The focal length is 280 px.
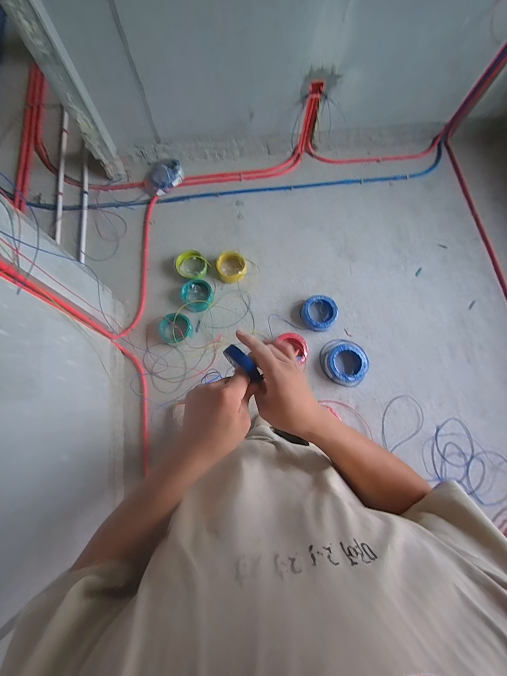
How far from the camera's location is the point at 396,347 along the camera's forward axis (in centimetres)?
159.5

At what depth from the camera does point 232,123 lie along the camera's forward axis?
1.72 metres

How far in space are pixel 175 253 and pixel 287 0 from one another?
1249 mm

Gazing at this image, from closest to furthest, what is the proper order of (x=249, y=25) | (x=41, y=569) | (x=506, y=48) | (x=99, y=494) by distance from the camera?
(x=41, y=569)
(x=99, y=494)
(x=249, y=25)
(x=506, y=48)

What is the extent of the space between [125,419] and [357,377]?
4.034ft

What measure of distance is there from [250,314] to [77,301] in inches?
33.72

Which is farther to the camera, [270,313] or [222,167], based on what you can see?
[222,167]

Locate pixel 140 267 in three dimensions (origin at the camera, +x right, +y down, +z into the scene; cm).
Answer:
(-68.4, -43.0, 169.5)

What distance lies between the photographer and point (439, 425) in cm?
148.5

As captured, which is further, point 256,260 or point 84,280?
point 256,260

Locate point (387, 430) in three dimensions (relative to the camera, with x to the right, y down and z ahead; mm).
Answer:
(709, 487, 1477)

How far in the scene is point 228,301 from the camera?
1.64 m

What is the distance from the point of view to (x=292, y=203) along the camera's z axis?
5.897 feet

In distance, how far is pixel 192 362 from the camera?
1520mm

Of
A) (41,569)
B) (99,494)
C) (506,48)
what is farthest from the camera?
(506,48)

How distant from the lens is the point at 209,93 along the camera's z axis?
1579 millimetres

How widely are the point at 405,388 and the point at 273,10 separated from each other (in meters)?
1.92

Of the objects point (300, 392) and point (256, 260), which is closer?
point (300, 392)

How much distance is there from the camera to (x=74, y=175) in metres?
1.83

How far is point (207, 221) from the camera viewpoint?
5.844ft

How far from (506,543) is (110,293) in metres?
1.59

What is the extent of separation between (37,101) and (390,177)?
97.71 inches

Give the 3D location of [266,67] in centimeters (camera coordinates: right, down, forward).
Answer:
(6.9, -141.1, 145.7)
